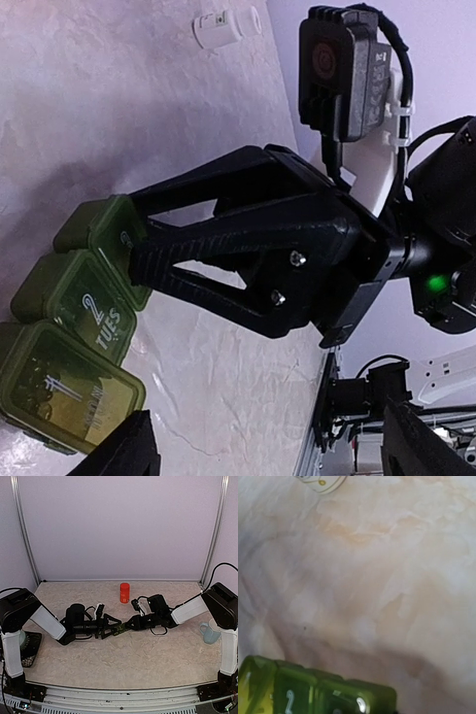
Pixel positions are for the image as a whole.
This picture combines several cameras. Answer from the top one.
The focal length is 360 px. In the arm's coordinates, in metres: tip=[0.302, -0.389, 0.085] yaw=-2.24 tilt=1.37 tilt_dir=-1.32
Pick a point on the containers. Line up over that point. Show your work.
Containers: at (69, 341)
Going straight down, the gripper lands at: (78, 412)
Error right in the image ≈ -0.032 m
Error up in the image ≈ 0.022 m
Image right, in the arm's axes = (cos(yaw), sin(yaw)) = (cos(-2.24), sin(-2.24)) = (-0.620, -0.784)
Image up, in the arm's axes = (-sin(yaw), cos(yaw)) = (0.784, -0.620)
Move = error right * image right + error up * image up = -0.032 * (-0.620, -0.784) + 0.022 * (0.784, -0.620) = (0.037, 0.011) m
Goal = tip + move = (0.302, -0.389) + (0.037, 0.011) = (0.339, -0.378) m
Length of the move = sqrt(0.037^2 + 0.011^2) = 0.039 m
Lined up already (within 0.02 m)? 0.039 >= 0.02, so no
